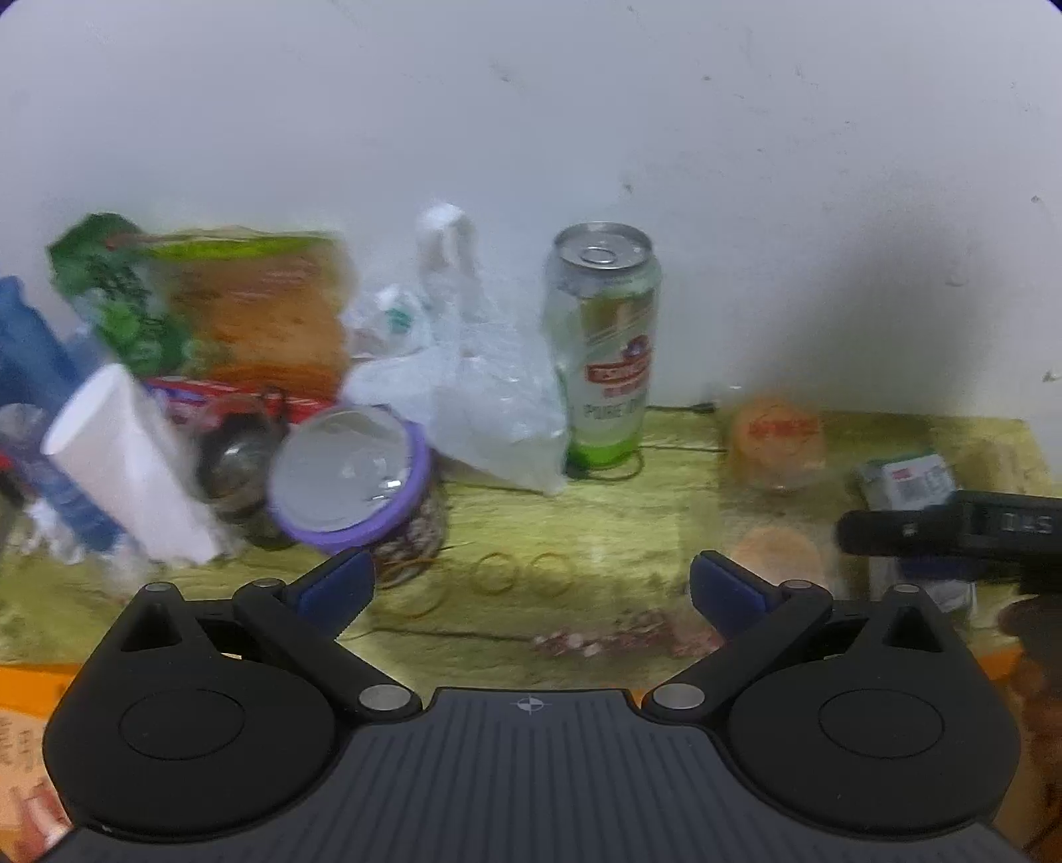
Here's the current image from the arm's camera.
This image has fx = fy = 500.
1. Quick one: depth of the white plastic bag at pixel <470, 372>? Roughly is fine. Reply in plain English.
249 mm or so.
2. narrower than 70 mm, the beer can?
yes
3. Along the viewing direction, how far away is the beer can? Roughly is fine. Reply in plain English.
The camera is 233 mm from the beer can.
